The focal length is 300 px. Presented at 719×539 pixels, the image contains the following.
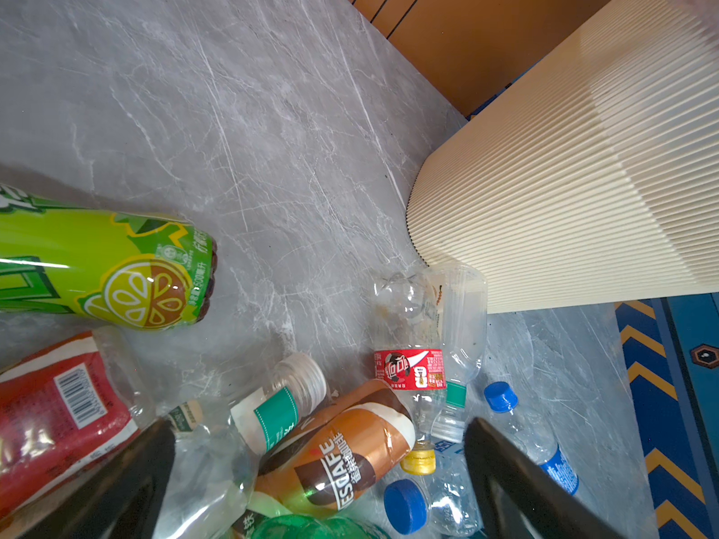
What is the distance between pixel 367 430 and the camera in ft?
0.70

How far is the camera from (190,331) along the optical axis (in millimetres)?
210

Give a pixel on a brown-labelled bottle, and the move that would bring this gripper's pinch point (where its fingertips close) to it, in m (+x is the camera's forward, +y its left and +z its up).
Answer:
(344,452), offset (0.108, -0.002, -0.064)

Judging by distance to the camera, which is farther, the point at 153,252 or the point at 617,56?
the point at 617,56

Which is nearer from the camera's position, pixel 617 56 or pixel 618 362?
pixel 617 56

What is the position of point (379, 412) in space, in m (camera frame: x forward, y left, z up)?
(0.226, -0.013, -0.098)

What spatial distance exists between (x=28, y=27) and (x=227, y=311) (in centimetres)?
24.5

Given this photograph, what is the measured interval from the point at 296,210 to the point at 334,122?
135 mm

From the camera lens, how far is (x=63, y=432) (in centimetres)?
11.8

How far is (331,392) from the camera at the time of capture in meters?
0.27

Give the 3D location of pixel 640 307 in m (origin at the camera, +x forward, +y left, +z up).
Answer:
(0.817, -0.662, -0.084)

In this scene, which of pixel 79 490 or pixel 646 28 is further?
pixel 646 28

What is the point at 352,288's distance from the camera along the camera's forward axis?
31.6 cm

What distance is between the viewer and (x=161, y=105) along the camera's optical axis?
0.776 ft

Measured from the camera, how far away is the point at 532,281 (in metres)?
0.35

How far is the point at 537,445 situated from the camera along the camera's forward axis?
35.8 centimetres

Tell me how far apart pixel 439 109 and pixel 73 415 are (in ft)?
1.92

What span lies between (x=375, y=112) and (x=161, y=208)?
12.25 inches
